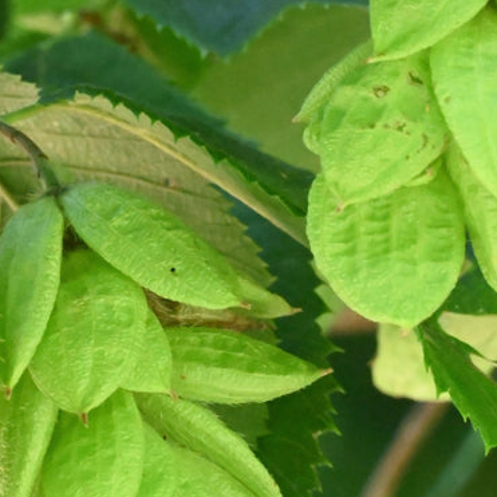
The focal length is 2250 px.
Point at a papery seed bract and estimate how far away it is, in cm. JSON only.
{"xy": [24, 284], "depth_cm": 19.8}
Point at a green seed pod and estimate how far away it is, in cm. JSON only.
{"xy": [492, 105], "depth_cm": 18.9}
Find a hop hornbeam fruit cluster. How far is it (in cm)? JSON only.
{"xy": [139, 461], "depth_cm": 19.4}
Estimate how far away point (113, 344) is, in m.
0.194
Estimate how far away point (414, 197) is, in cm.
19.4
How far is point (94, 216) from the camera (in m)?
0.201
